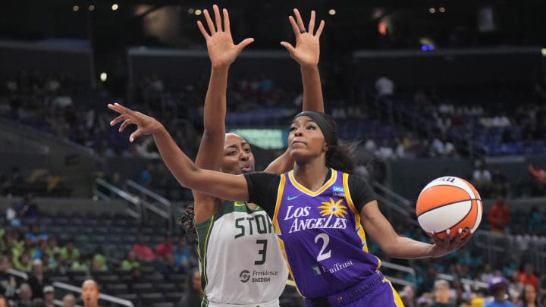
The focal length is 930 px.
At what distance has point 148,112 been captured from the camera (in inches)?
1082

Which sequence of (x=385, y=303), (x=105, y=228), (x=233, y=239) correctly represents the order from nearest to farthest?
(x=385, y=303) < (x=233, y=239) < (x=105, y=228)

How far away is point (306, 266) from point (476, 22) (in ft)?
112

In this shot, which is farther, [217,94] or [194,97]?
[194,97]

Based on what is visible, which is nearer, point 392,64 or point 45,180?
point 45,180

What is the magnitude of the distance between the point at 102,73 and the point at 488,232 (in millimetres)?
16249

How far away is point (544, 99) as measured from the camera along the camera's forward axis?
32.3 metres

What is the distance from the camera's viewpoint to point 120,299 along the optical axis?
14.7 metres

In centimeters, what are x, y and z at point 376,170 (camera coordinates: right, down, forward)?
(278, 47, 2491)

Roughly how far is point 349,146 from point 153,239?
44.4ft

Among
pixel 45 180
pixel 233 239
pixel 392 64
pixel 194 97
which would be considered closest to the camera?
pixel 233 239

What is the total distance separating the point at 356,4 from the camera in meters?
35.3

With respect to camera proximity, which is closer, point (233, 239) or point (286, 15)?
point (233, 239)

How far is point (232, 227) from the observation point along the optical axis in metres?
5.88

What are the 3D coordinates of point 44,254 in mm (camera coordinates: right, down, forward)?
(-3837, 1693, 15562)

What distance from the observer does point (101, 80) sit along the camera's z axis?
3253 cm

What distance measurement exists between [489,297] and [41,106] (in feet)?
49.2

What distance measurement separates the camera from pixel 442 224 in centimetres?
479

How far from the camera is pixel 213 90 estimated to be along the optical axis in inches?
216

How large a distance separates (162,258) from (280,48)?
1827 cm

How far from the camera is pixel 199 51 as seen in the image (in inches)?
1326

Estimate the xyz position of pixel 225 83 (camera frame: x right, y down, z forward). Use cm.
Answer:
(-28, -42, 552)

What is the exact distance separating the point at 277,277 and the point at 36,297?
26.5 ft
